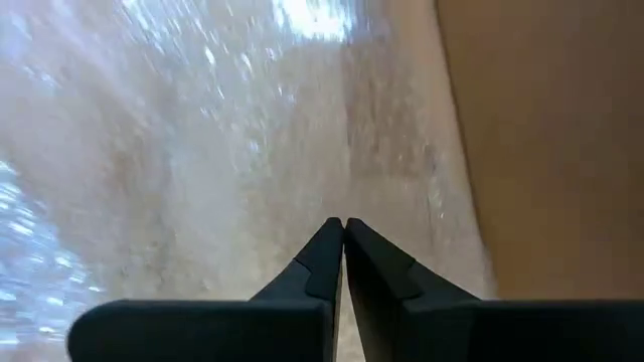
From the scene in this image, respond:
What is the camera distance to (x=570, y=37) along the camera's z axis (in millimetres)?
113

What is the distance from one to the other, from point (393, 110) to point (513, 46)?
55 millimetres

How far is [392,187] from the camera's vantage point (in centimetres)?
15.1

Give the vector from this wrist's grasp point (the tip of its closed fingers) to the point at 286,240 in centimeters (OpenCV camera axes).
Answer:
(-2.6, 0.7, 3.2)

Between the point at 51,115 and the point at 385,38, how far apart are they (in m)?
0.151

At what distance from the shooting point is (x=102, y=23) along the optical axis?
0.141 meters

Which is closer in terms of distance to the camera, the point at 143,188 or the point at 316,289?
the point at 316,289

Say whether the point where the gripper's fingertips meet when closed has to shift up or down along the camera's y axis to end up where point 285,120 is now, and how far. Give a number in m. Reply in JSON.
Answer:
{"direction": "up", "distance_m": 0.046}

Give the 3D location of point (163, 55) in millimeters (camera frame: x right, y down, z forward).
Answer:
(-71, -57, 145)

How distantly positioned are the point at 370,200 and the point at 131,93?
11.5cm

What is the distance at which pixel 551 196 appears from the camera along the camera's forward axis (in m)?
0.127

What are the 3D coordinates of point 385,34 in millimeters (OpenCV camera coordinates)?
(32, -73, 161)

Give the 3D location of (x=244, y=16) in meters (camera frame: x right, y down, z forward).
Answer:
(-0.036, -0.077, 0.150)

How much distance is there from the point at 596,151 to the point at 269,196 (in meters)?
0.121

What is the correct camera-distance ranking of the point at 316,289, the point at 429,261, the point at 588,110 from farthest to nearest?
the point at 429,261 > the point at 588,110 > the point at 316,289

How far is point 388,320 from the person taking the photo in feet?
0.205

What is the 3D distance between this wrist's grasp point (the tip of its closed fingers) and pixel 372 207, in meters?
0.042

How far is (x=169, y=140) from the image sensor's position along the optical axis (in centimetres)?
14.1

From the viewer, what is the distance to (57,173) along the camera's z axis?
0.434ft

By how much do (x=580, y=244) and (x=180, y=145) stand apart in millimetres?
163

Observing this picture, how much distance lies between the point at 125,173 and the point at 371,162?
0.350 feet

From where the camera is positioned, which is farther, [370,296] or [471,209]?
[471,209]

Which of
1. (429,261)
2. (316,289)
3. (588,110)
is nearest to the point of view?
(316,289)

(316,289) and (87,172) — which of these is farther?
(87,172)

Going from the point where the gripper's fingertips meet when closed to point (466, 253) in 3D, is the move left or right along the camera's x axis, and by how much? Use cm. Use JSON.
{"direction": "right", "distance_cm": 5.8}

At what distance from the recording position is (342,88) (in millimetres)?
152

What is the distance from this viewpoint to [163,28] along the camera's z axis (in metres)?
0.146
